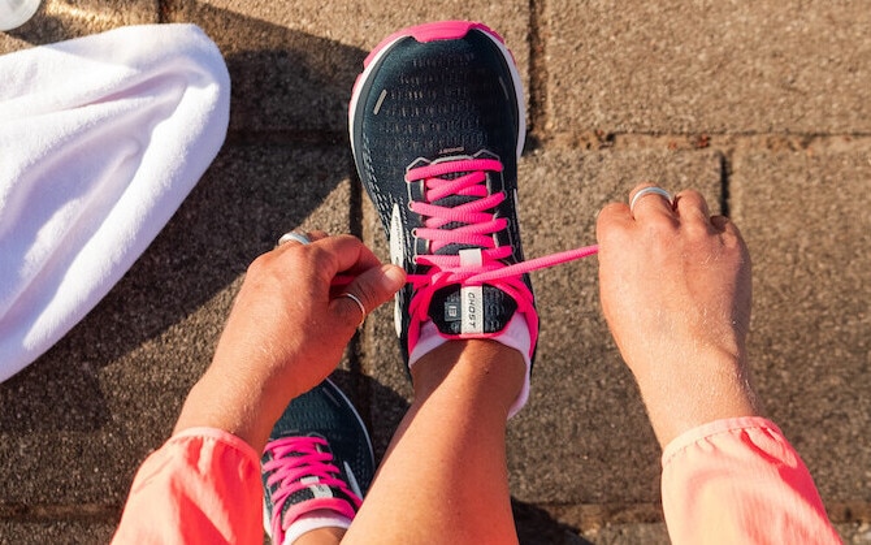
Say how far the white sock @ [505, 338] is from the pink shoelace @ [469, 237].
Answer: about 7 cm
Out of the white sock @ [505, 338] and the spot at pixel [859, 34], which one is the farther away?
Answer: the spot at pixel [859, 34]
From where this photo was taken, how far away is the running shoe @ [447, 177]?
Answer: about 64 cm
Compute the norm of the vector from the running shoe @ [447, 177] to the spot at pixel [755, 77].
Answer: about 21 cm
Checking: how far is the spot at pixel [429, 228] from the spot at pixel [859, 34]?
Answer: about 30 cm
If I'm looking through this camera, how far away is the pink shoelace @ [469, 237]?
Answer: about 62 cm
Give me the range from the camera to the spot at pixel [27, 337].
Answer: about 67 cm
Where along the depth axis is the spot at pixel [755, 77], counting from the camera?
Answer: about 68 cm
